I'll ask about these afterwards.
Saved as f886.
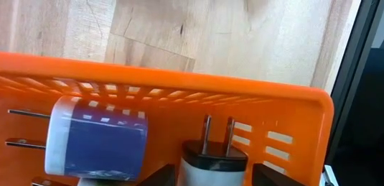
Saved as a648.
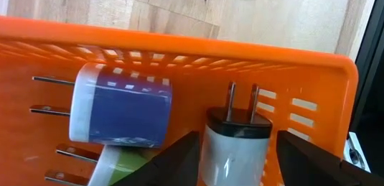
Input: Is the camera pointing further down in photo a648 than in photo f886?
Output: yes
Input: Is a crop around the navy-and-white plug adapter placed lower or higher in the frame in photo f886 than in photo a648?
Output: lower
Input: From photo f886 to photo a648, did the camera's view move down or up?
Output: down
